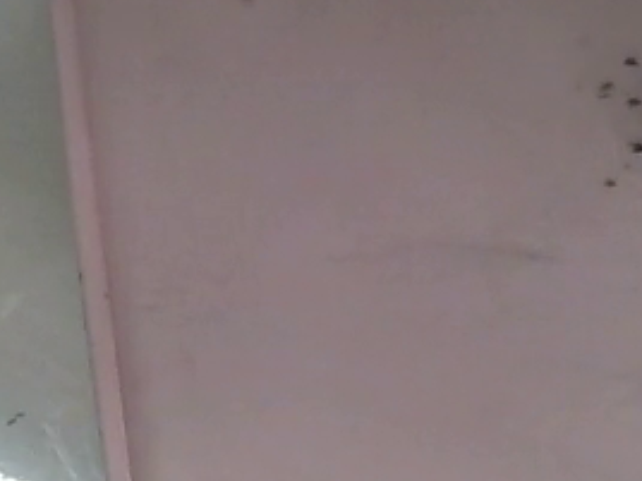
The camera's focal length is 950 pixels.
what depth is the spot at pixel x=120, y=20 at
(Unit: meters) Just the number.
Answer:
0.109
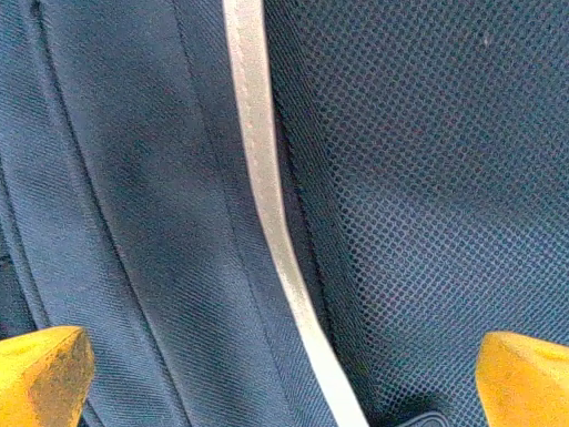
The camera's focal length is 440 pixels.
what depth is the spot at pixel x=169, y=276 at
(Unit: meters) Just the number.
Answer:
0.123
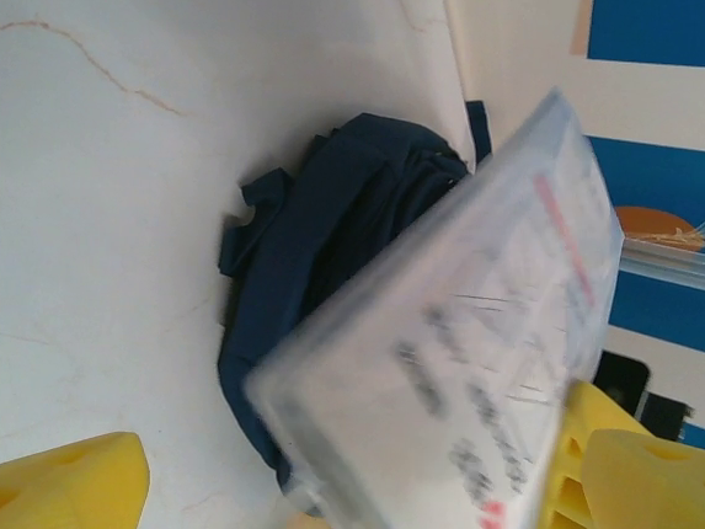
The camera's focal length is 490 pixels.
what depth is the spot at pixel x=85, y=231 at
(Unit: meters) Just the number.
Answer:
0.211
